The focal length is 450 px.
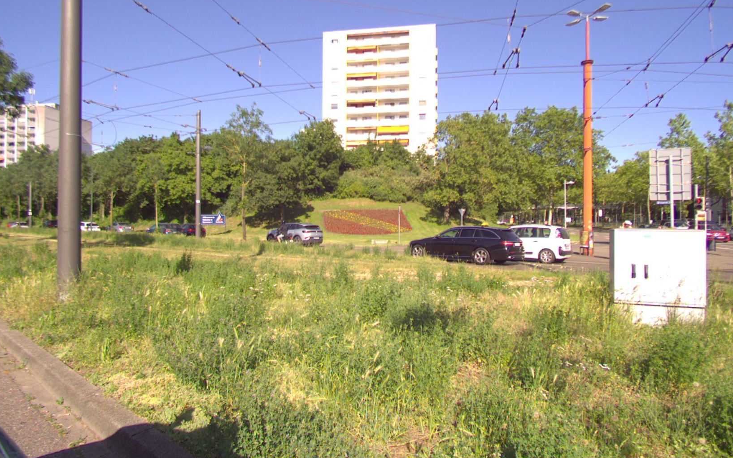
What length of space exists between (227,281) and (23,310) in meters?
2.90

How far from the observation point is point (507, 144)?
73.4 meters

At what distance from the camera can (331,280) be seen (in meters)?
10.6

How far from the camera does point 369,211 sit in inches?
1987

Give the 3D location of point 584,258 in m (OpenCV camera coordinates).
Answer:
(8.79, 1.12, 18.49)

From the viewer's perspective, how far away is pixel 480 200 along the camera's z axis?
50362 mm

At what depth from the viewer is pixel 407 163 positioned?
65530mm

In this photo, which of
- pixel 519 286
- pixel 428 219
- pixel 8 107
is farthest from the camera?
pixel 428 219

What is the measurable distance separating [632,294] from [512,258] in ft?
32.9

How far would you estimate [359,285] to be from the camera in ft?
30.1

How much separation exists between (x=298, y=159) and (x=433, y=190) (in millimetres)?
14297

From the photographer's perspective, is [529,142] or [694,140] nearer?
[694,140]

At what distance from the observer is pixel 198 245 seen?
71.4ft

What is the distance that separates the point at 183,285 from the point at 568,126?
235ft

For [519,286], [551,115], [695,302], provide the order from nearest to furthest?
[695,302]
[519,286]
[551,115]

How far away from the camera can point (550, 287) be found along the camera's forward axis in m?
10.2

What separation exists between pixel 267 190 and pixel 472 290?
36.0 metres

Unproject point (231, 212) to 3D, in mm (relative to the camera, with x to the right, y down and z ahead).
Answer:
(-14470, -1729, 47124)

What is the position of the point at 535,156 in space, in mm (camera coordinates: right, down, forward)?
(27523, -11569, 73778)

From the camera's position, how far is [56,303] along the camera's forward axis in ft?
21.6

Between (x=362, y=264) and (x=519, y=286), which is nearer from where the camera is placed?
(x=519, y=286)

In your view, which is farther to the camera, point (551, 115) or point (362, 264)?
point (551, 115)

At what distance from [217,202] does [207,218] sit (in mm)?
9265
